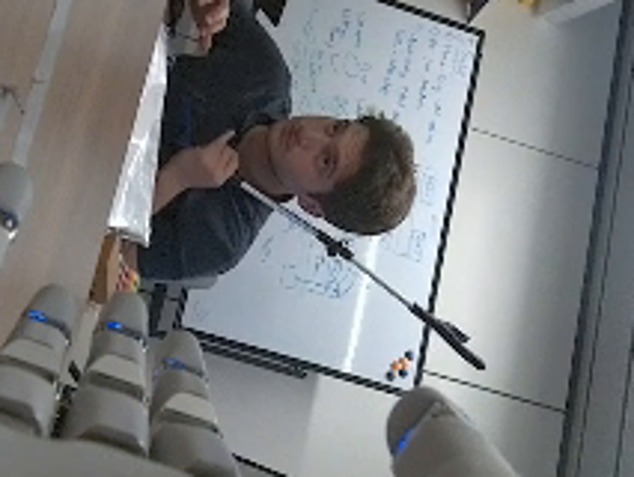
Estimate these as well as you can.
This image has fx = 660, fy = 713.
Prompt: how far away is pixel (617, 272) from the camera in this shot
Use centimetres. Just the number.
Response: 238.7

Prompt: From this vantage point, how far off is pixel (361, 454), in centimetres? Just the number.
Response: 224.6

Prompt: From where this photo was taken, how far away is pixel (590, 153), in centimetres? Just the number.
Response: 266.3

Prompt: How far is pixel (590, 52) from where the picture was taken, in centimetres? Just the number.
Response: 274.2

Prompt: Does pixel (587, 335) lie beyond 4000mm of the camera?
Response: No.

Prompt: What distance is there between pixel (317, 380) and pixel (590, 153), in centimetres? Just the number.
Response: 132.3

